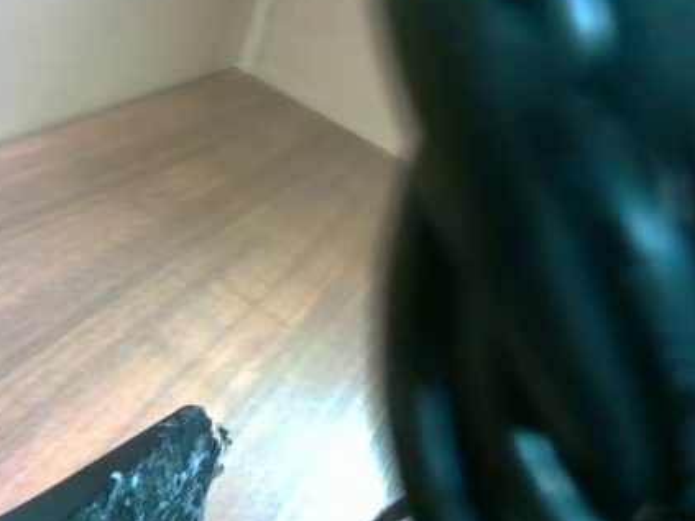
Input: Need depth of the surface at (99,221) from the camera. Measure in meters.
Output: 0.593 meters.
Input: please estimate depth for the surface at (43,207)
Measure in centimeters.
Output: 58.0 centimeters.
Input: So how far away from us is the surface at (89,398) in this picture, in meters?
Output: 0.448 meters.
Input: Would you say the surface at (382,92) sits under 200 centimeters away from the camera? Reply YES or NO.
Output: YES.
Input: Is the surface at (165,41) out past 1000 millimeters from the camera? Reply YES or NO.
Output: NO.
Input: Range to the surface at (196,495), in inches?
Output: 3.8 inches.
